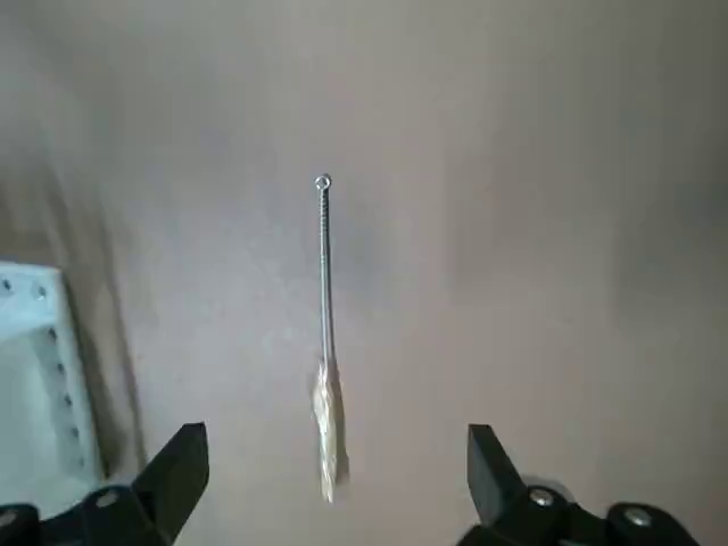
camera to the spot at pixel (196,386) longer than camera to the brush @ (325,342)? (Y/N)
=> Y
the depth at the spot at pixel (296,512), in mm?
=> Estimated at 300 millimetres.
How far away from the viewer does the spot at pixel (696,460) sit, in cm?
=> Estimated at 21.0 centimetres.
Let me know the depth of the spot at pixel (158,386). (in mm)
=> Somewhere near 301 millimetres.
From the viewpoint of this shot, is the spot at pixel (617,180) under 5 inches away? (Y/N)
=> N
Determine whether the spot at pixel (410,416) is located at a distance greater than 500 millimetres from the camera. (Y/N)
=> N
